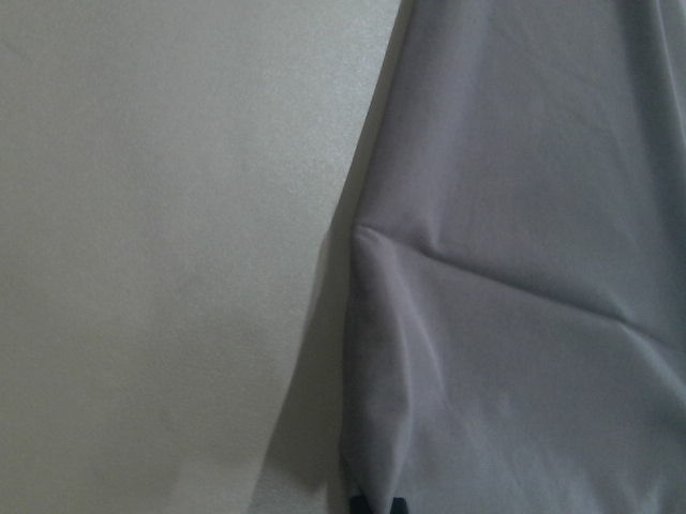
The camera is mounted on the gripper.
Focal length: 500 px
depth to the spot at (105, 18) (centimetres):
14.7
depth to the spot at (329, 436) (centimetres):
17.2
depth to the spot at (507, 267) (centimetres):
22.0
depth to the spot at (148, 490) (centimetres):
14.2
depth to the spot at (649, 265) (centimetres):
27.4
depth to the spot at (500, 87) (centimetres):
22.8
